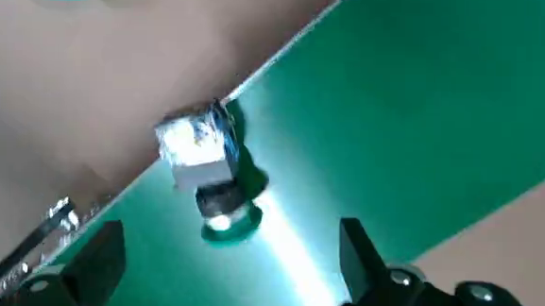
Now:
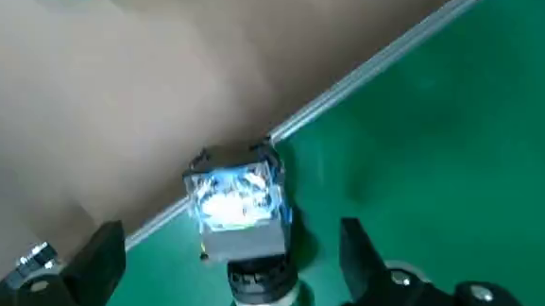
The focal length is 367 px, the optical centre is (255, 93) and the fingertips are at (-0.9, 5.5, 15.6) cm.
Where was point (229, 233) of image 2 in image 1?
[191, 168]
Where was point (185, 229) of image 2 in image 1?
[164, 172]
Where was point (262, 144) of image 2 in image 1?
[210, 102]
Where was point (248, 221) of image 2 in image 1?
[204, 158]
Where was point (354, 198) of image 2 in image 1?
[292, 138]
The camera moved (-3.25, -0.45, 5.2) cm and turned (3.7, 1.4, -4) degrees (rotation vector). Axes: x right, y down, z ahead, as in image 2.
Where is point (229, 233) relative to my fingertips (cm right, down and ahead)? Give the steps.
Match in image 1: (191, 168)
Lens distortion: small
Without the rotation = (191, 168) rotated by (-3.7, -1.4, 4) degrees = (175, 188)
Shift in x = 175 − 229 = -54 px
Pixels from centre = 175 − 255 = -80 px
Depth = (focal length × move right − pixels from centre × move ahead) / shift = (367 × (-3.25) − (-80) × 5.2) / (-54) = (-1192.75 − (-416)) / (-54) = -776.75 / (-54) = 14.4 cm
Right of the camera = (x − centre x) × depth / focal length = (229 − 255) × 14.4 / 367 = -1.0 cm
Down from the camera = (y − centre y) × depth / focal length = (233 − 93) × 14.4 / 367 = 5.5 cm
From the fingertips = (right, down, depth) − fingertips = (-1.0, 5.5, 14.4) − (-0.9, 5.5, 15.6) = (-0.1, 0.0, -1.2) cm
Between the fingers? yes
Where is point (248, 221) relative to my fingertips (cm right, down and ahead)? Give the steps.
Match in image 1: (204, 158)
Lens distortion: small
Without the rotation = (204, 158) rotated by (-3.7, -1.4, 4) degrees = (189, 179)
Shift in x = 189 − 248 = -59 px
Pixels from centre = 189 − 255 = -66 px
Depth = (focal length × move right − pixels from centre × move ahead) / shift = (367 × (-3.25) − (-66) × 5.2) / (-59) = (-1192.75 − (-343.2)) / (-59) = -849.55 / (-59) = 14.4 cm
Right of the camera = (x − centre x) × depth / focal length = (248 − 255) × 14.4 / 367 = -0.3 cm
Down from the camera = (y − centre y) × depth / focal length = (221 − 93) × 14.4 / 367 = 5.0 cm
From the fingertips = (right, down, depth) − fingertips = (-0.3, 5.0, 14.4) − (-0.9, 5.5, 15.6) = (0.6, -0.5, -1.2) cm
Between the fingers? yes
